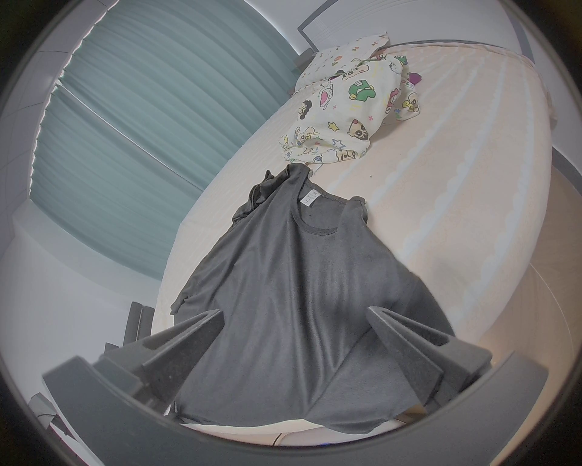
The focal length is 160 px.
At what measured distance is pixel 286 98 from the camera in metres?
1.29

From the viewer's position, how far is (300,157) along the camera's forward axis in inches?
13.11

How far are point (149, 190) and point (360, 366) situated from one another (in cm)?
205.4

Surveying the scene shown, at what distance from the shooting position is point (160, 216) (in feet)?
4.95

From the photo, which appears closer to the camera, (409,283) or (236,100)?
(409,283)

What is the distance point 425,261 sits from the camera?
0.12m

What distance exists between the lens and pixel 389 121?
223mm

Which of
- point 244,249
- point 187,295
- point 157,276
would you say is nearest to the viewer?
point 244,249

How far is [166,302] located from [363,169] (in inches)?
33.95

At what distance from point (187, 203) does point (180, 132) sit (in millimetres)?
756

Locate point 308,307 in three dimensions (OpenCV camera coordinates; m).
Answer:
(0.021, 0.086, 0.171)

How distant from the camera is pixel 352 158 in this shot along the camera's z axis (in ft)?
0.82

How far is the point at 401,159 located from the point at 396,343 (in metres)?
0.23

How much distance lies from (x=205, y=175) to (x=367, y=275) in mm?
1724

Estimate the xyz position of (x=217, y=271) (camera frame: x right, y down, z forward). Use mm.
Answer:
(-169, 89, 338)

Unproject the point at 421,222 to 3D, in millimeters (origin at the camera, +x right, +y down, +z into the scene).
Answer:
(138, -12, 137)

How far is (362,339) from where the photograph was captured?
118 millimetres

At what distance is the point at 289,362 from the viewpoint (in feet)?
0.49

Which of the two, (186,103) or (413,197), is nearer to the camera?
(413,197)

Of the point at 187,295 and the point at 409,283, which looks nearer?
the point at 409,283

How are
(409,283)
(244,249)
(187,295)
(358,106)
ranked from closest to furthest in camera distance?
(409,283) → (358,106) → (244,249) → (187,295)

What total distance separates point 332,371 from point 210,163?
173.8 cm

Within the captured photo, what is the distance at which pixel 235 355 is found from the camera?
19.9 centimetres
